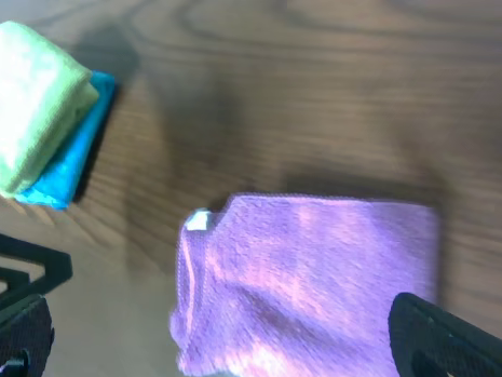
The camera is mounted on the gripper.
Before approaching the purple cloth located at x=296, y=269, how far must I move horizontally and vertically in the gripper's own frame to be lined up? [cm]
Shift 4.6 cm to the right and 5.0 cm down.
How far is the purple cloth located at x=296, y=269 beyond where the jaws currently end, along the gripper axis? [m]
Still 0.091 m.
